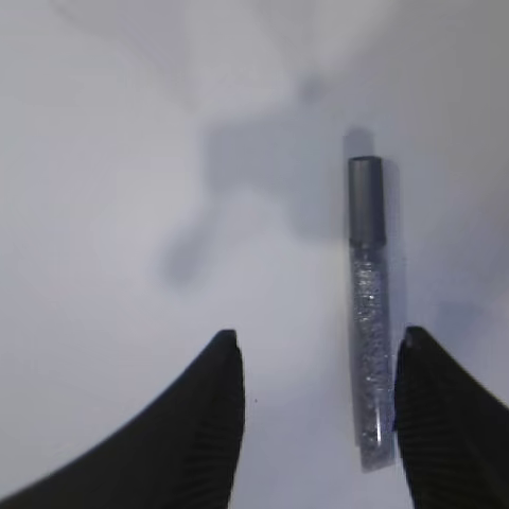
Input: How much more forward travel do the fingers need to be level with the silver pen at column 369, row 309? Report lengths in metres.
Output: approximately 0.065 m
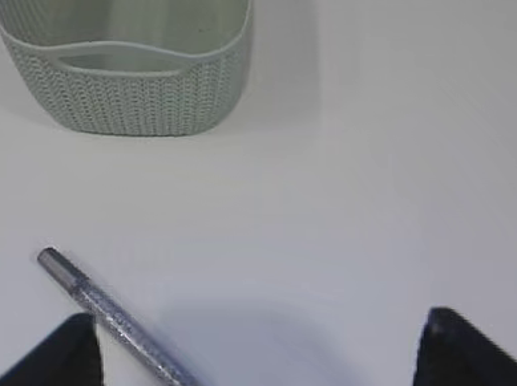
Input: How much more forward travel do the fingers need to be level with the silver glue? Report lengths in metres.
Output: approximately 0.203 m
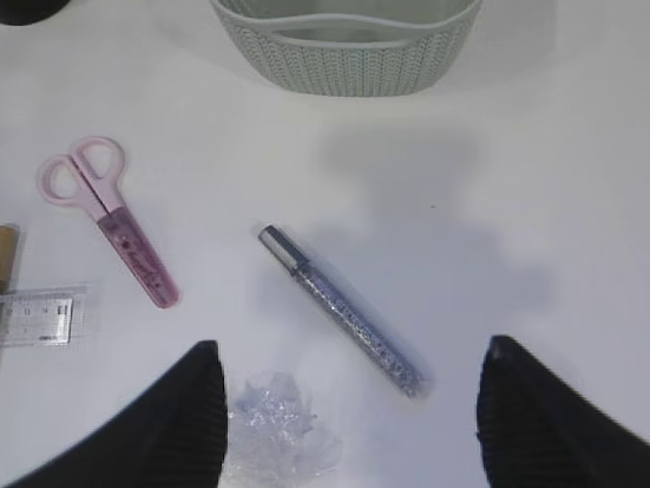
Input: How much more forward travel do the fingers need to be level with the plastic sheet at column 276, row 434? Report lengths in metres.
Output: approximately 0.147 m
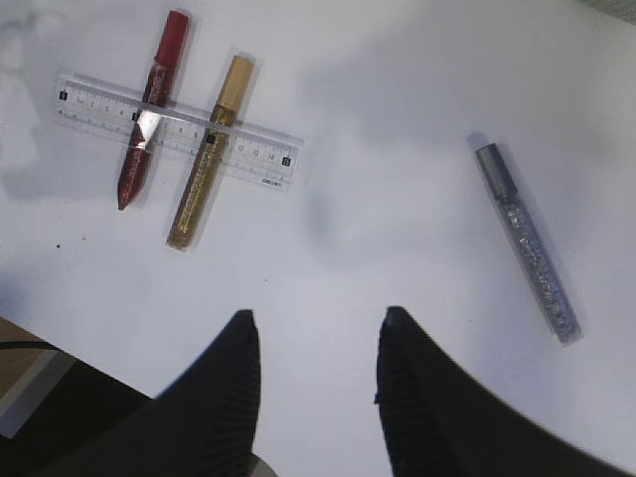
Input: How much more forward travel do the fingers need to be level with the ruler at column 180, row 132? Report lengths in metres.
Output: approximately 0.214 m
